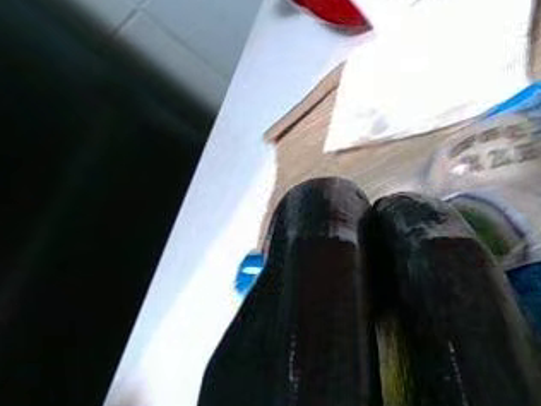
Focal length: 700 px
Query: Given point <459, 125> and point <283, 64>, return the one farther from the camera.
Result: Point <283, 64> is farther.
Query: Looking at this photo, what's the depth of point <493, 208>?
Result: Depth: 0.143 m.
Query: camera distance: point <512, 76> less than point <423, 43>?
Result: Yes.
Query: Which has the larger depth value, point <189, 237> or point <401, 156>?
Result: Point <189, 237>, it's more distant.
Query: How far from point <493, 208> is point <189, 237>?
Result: It's about 0.188 m.
